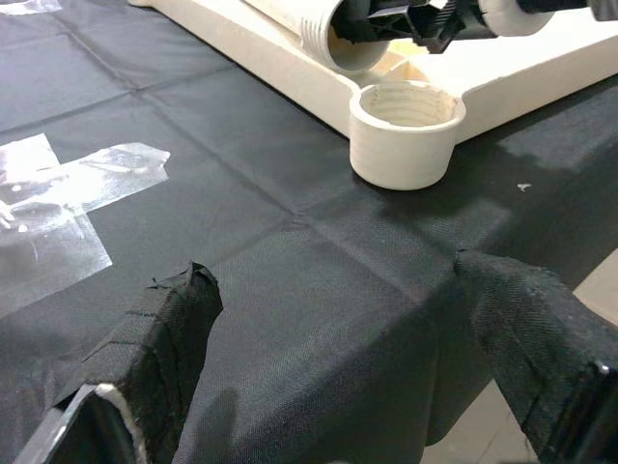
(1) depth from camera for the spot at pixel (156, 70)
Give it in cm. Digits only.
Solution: 38.3
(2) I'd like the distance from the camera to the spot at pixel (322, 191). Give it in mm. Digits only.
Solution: 238
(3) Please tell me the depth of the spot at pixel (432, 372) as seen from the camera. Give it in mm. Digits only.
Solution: 190
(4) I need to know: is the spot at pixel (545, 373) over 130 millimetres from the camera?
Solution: Nope
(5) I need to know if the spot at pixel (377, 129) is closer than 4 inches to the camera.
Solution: Nope
